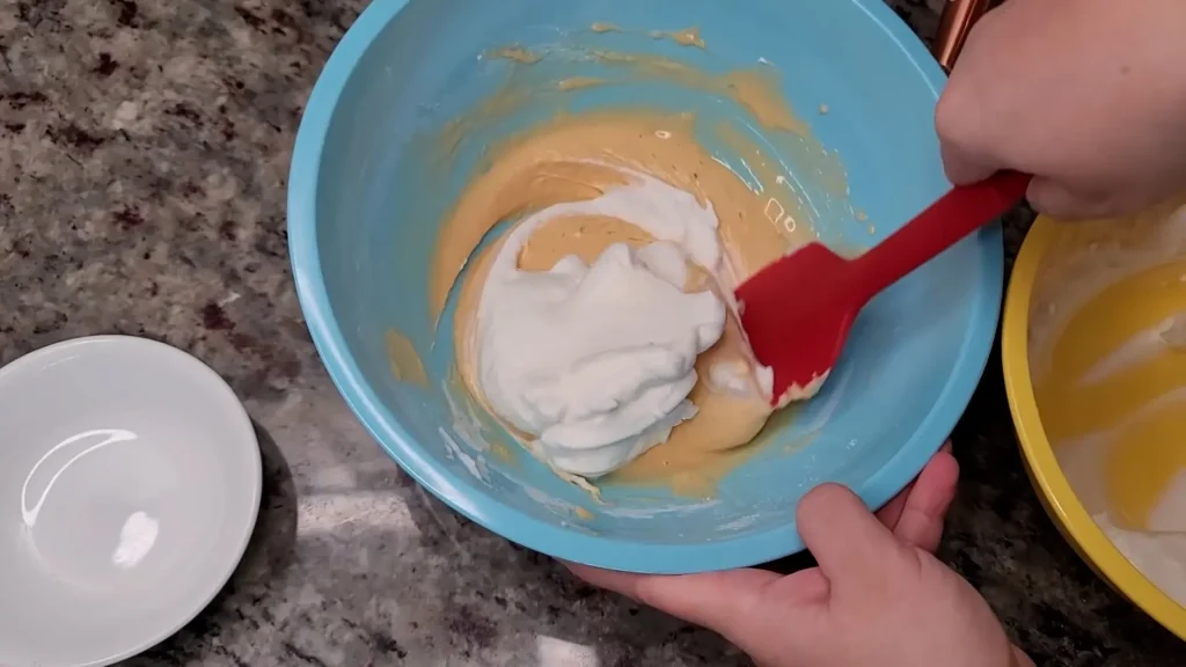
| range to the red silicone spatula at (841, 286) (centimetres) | 60.6 |
